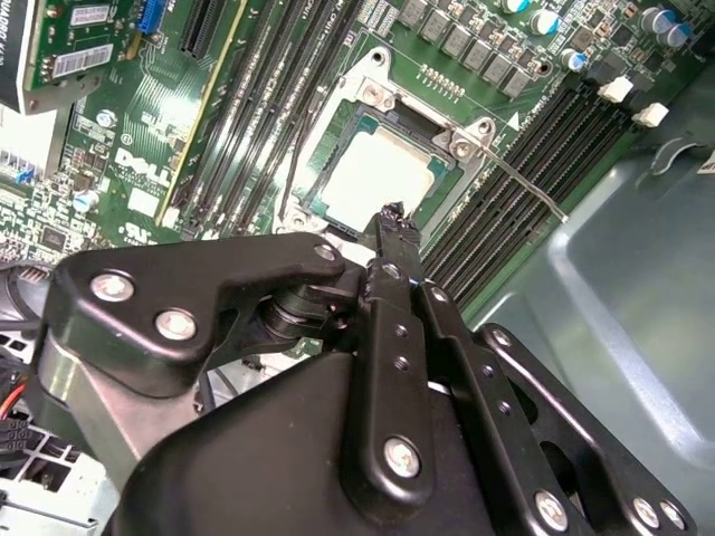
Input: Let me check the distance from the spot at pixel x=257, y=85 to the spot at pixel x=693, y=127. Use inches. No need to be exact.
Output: approx. 7 inches
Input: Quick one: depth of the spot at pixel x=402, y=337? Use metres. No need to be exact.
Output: approx. 0.09 metres
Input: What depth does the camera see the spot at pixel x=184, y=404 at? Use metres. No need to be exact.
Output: approx. 0.07 metres
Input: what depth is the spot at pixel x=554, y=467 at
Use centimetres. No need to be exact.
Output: approx. 10 centimetres
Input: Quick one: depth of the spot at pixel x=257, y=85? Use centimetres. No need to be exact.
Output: approx. 19 centimetres
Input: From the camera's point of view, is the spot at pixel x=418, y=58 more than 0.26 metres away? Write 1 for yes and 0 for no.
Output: 0
